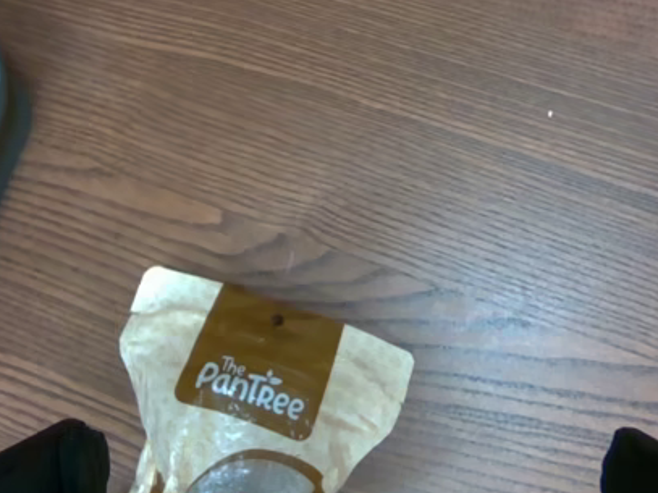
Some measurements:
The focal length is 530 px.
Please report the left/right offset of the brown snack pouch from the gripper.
1.5 inches left or so.
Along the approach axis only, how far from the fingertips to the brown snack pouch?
Around 5.1 inches forward.
